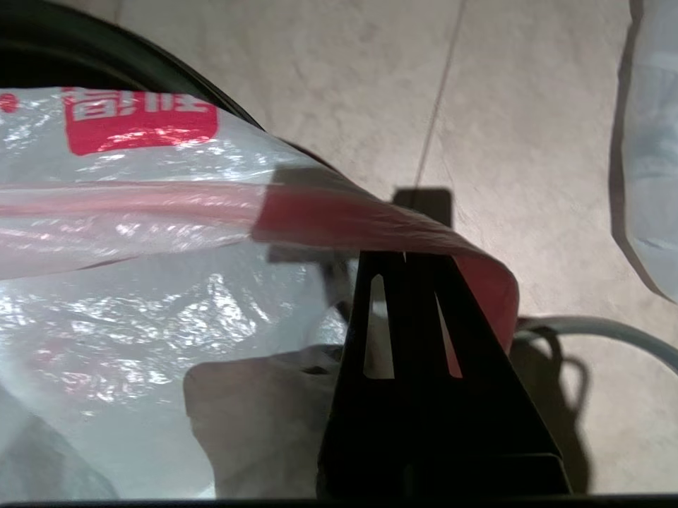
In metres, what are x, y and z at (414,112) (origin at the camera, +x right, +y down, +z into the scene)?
(0.064, -0.119, 0.378)

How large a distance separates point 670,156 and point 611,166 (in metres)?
0.060

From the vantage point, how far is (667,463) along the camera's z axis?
339 mm

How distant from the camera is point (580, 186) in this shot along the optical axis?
35.2 centimetres

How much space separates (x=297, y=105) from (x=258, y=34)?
0.072 m

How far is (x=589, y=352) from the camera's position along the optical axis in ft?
1.151

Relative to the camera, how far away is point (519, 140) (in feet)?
1.184

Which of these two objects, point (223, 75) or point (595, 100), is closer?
point (595, 100)

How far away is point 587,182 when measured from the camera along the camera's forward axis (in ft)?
1.151

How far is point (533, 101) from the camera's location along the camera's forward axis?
0.358 metres

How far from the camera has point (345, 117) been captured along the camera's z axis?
1.279 feet

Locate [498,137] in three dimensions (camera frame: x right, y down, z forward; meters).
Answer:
(0.131, -0.096, 0.365)

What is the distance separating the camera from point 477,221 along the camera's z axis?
1.214ft

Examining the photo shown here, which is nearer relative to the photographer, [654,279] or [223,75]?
[654,279]

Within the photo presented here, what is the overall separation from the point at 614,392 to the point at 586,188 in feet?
0.543

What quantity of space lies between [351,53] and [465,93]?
10.3 cm

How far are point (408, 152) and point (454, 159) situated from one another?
0.039 meters

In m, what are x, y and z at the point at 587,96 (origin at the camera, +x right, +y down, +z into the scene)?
(0.198, -0.126, 0.349)

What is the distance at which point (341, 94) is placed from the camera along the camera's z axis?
0.390 m

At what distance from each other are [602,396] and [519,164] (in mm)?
198
